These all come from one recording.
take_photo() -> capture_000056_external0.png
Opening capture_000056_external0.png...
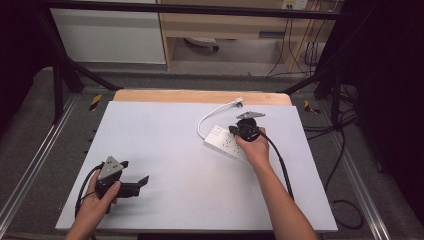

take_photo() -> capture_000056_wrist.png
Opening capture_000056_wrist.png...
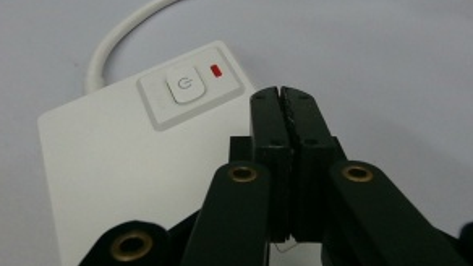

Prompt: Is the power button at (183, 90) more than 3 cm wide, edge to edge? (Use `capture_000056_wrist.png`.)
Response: No

